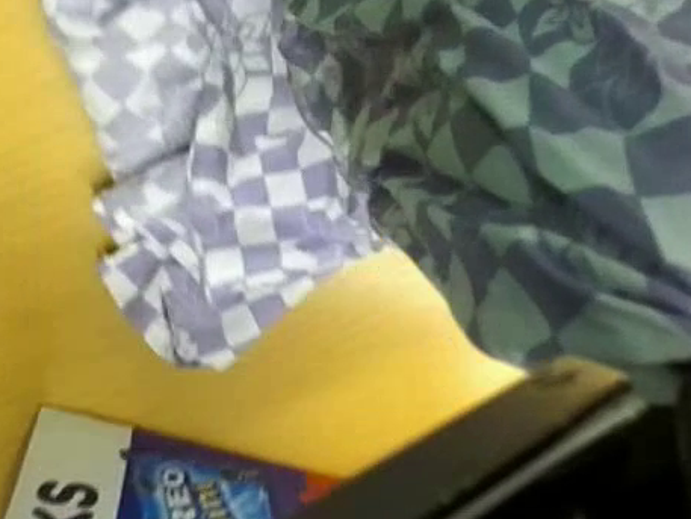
Question: what is distance of point x=259, y=450 to the camera
I need it in mm. Reply in plain English.
Answer: Depth: 539 millimeters.

Question: Check whether the distance from the camera to point x=200, y=457 exceeds 800 millimeters. Yes or no?
Answer: No.

Question: What's the range from the camera to point x=80, y=261, in mm? Reply in plain English.
Answer: Maybe 496 millimeters.

Question: Would you say point x=325, y=356 lies more than 300 millimeters from where the camera is? Yes or no?
Answer: Yes.

